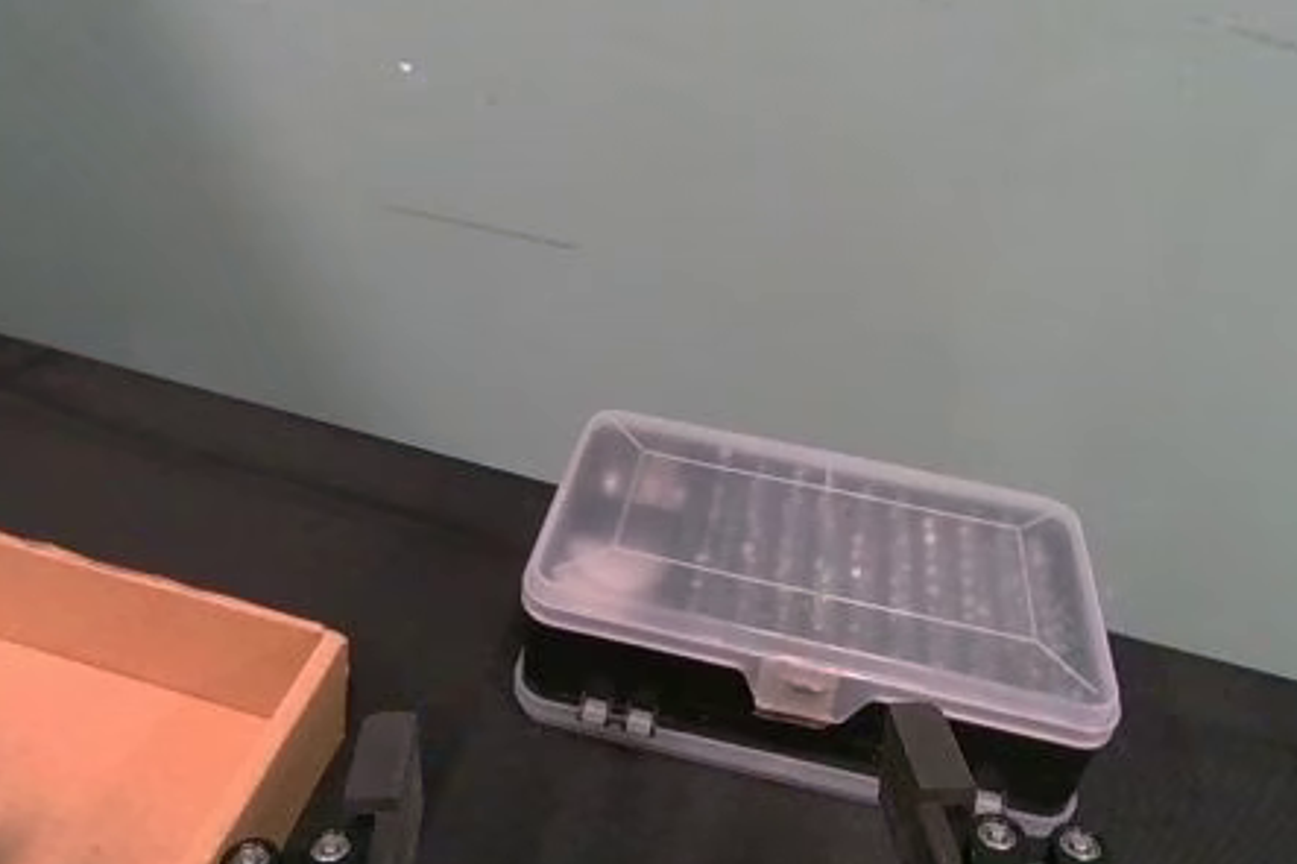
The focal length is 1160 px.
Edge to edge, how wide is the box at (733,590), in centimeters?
Approximately 9.8 centimeters.
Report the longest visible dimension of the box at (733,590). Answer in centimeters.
Estimated 15.4 centimeters.
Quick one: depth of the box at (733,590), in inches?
The depth is 12.3 inches.
